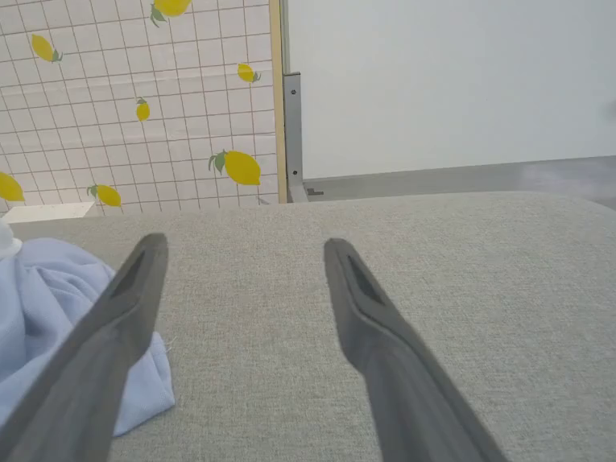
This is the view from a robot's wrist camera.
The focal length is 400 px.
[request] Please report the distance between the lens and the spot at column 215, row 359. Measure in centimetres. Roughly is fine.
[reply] 23 centimetres
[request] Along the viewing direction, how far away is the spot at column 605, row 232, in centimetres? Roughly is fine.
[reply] 40 centimetres
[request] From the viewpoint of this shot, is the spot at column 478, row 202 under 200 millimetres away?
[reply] no
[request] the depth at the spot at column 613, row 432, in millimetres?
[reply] 225 millimetres
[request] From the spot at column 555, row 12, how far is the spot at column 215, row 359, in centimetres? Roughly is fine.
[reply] 112 centimetres
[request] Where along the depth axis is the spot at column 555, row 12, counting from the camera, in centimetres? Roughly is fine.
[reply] 97 centimetres
